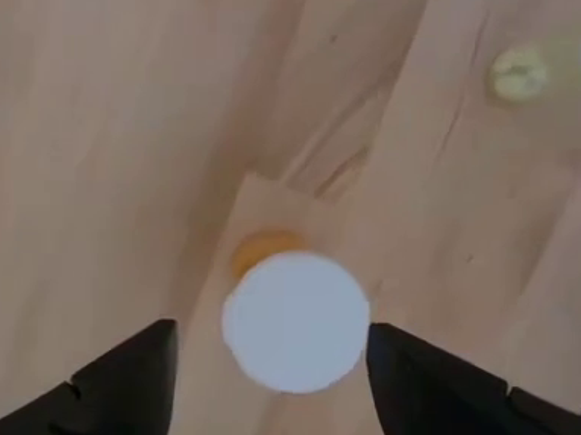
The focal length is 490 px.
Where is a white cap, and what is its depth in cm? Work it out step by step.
Position in the image: (298, 306)
Endpoints: (239, 361), (357, 282)
Size in the image = √((357 − 239)² + (361 − 282)²) = 142 px
Actual size ≈ 4.5 cm
Depth = focal length × actual size / size in the image = 490 × 4.5 / 142 = 15.5 cm
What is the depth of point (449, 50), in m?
0.204
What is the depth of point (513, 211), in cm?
22.1
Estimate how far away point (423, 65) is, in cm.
20.4
